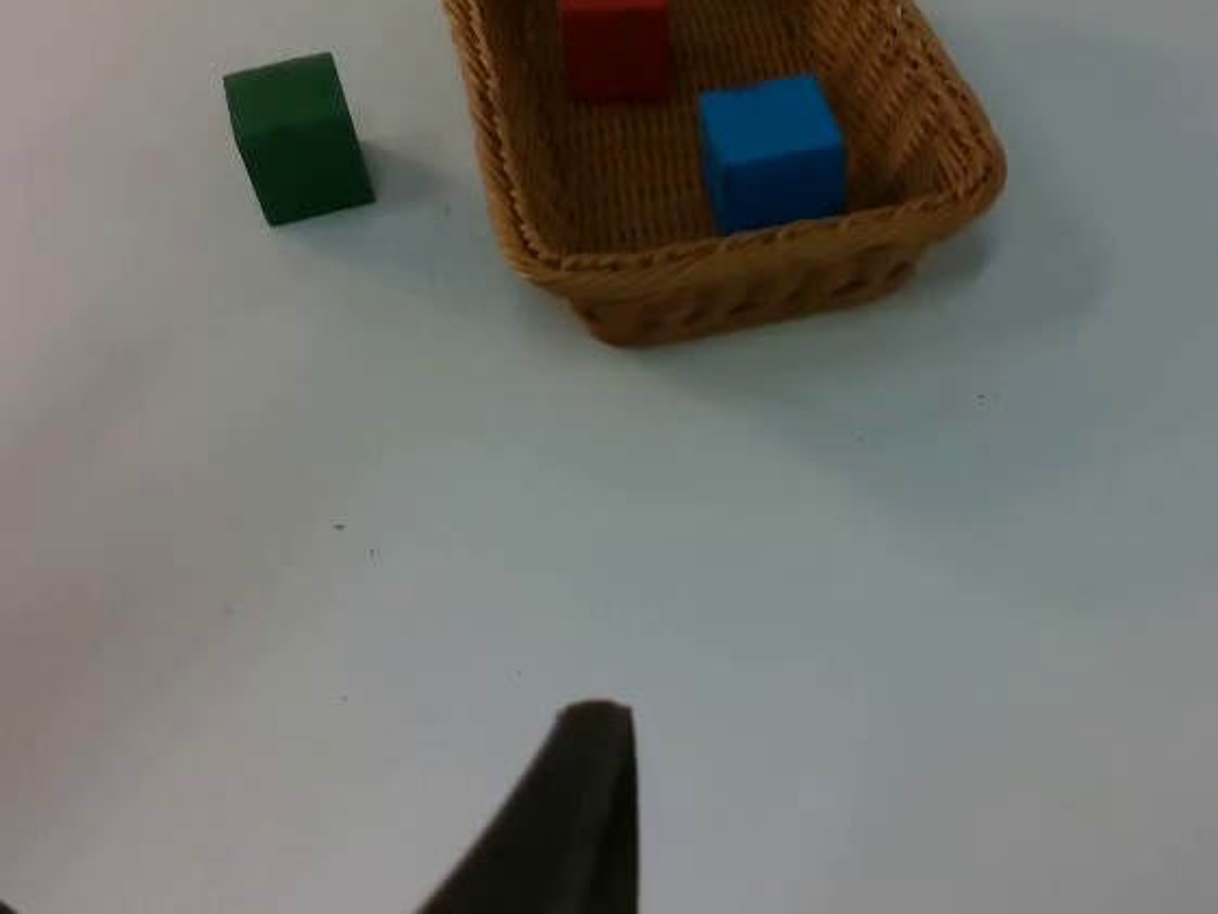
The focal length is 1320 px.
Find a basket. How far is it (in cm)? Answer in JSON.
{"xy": [739, 285], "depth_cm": 50.6}
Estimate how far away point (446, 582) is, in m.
0.467
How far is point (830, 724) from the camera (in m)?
0.426
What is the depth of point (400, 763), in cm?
42.4
